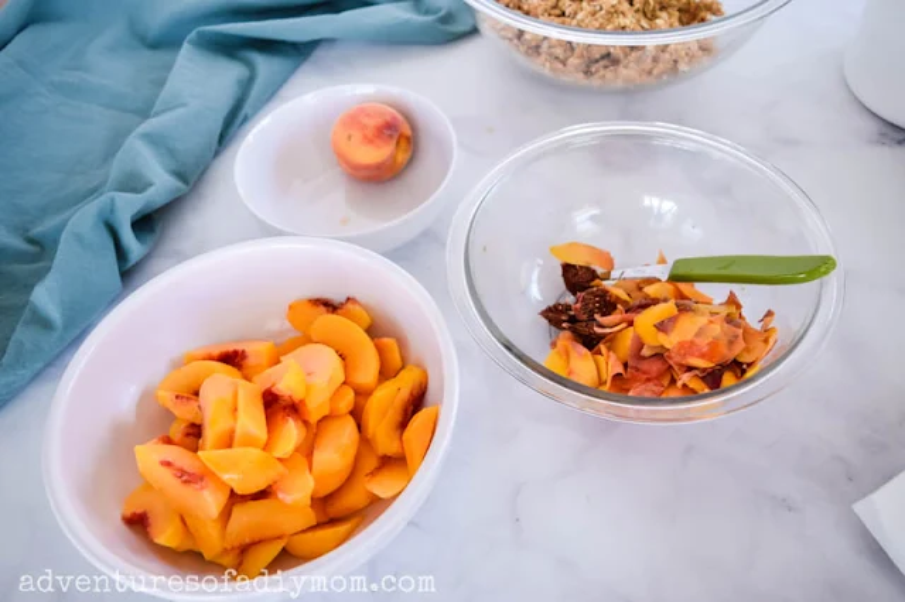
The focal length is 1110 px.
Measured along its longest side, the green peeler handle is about 106 millimeters.
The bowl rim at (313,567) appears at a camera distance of 631 millimeters.
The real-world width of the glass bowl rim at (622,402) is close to 248 millimeters.
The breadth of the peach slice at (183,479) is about 32 millimeters.
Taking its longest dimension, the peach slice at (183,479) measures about 64 millimeters.
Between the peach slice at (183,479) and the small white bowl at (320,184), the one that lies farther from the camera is the small white bowl.
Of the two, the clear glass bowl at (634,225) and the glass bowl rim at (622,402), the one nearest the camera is the glass bowl rim.
